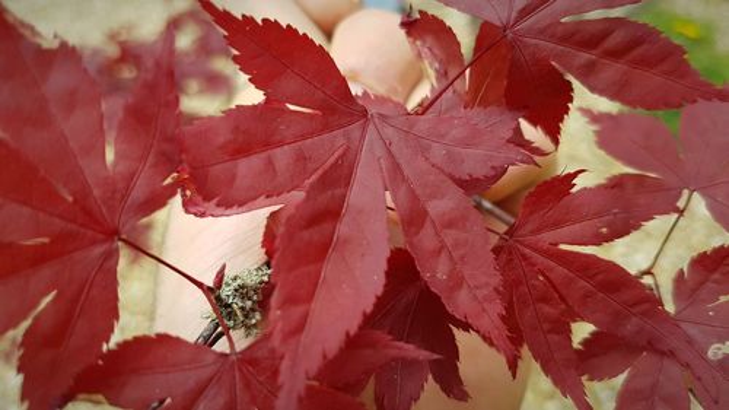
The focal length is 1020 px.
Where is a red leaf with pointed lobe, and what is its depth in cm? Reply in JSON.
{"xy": [586, 276], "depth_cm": 20.0}
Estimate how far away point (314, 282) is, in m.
0.167
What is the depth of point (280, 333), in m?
0.161
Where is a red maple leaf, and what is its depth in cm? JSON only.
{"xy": [182, 375], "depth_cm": 18.1}
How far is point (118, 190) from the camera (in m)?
0.181
